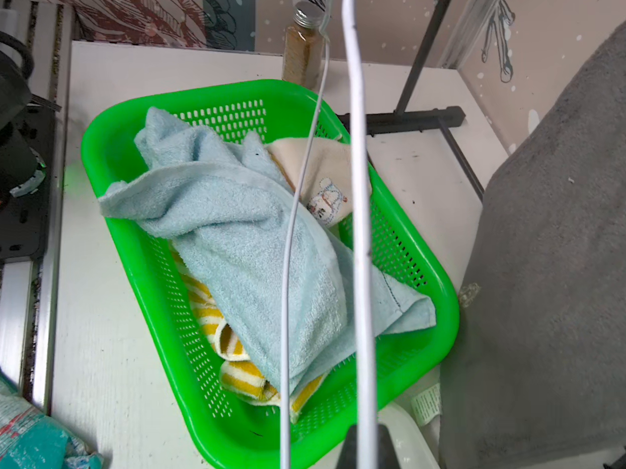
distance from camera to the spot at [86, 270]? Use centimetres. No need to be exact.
40 cm

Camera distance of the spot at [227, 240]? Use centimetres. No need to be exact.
32 cm

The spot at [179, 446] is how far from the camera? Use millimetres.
329 mm

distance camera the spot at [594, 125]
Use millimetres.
315 mm

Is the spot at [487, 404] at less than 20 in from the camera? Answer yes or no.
Yes

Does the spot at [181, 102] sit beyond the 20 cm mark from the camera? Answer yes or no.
Yes

